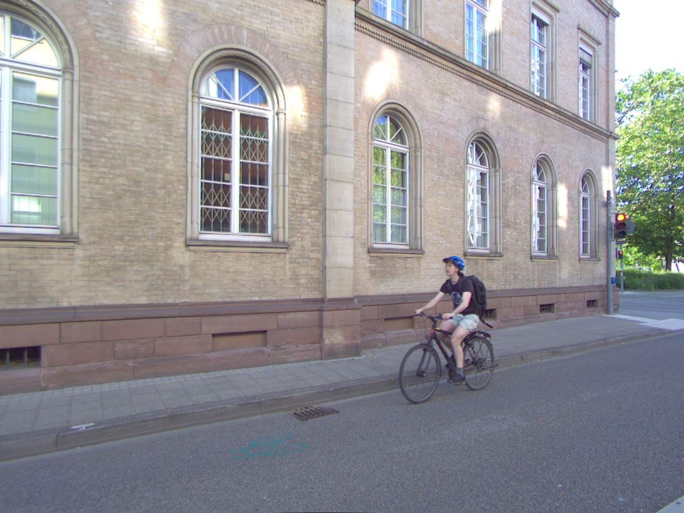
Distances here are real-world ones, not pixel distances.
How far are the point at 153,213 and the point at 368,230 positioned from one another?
3812 millimetres

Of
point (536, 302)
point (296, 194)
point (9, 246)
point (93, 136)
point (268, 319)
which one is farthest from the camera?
point (536, 302)

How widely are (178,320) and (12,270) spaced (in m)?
1.99

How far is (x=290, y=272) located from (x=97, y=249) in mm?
2715

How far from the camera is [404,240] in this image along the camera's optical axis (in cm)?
885

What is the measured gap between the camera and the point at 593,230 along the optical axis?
1454cm

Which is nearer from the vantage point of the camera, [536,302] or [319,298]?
[319,298]

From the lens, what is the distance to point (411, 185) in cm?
885

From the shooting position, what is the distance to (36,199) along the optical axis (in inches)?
221

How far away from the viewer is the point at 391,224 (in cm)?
893

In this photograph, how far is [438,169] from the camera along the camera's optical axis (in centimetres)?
928

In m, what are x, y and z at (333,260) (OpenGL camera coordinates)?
(-0.15, -0.06, -7.00)

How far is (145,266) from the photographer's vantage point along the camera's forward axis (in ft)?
18.4

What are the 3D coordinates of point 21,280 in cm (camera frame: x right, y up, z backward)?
(-384, -28, -490)

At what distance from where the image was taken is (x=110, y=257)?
5.40 meters

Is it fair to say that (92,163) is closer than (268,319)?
Yes

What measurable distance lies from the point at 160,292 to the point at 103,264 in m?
0.79

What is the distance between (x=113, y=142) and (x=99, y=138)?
0.55 feet

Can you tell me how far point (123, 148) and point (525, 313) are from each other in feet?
33.2

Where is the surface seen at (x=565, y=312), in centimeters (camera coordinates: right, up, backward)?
(667, -162, -1280)

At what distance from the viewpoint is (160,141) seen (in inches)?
227

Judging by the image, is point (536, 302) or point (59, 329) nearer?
point (59, 329)

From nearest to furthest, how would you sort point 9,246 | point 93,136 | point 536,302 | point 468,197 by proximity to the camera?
point 9,246, point 93,136, point 468,197, point 536,302
